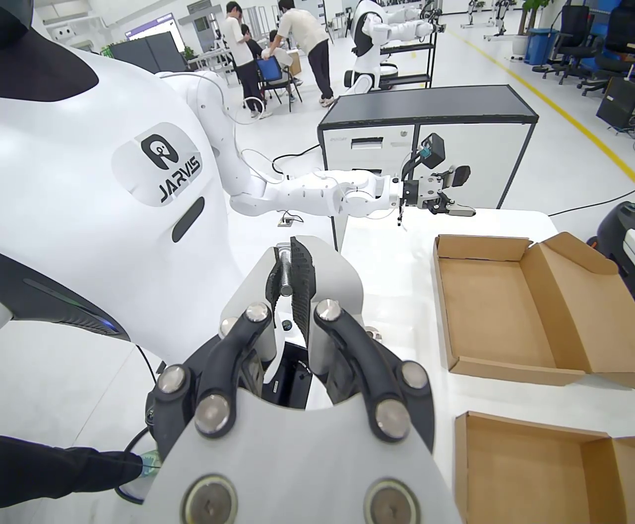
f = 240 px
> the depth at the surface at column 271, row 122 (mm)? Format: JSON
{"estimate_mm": 3262}
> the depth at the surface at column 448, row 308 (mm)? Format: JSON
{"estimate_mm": 533}
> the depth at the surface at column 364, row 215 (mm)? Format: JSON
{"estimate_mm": 568}
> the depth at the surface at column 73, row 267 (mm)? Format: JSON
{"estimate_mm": 184}
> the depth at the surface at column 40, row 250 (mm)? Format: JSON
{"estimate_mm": 168}
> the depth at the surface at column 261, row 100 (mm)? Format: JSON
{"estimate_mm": 3340}
